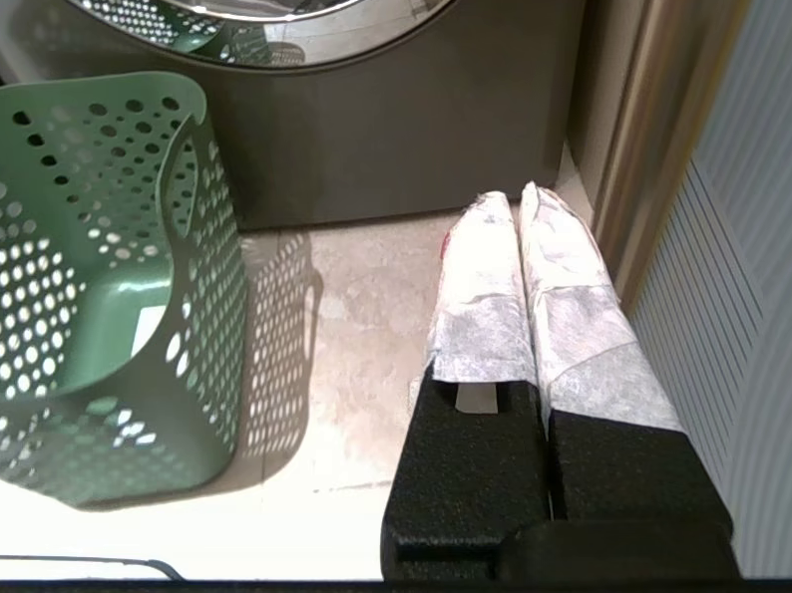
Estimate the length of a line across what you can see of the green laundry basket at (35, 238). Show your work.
Real span ≈ 41.9 cm
Opposite edges: (35, 84), (35, 490)
Apparent span = 490 - 84 = 406 px
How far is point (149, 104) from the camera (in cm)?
72.0
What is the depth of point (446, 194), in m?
0.935
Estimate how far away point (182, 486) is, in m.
0.695
